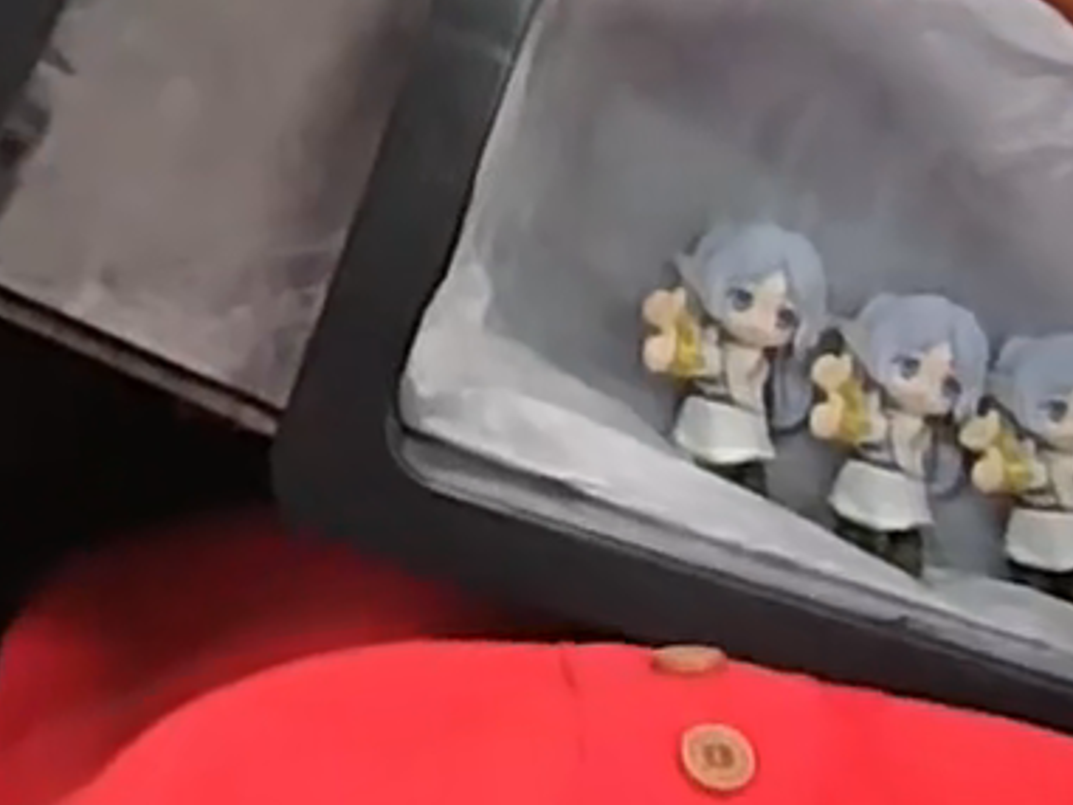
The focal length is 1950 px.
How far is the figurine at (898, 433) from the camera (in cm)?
43.5
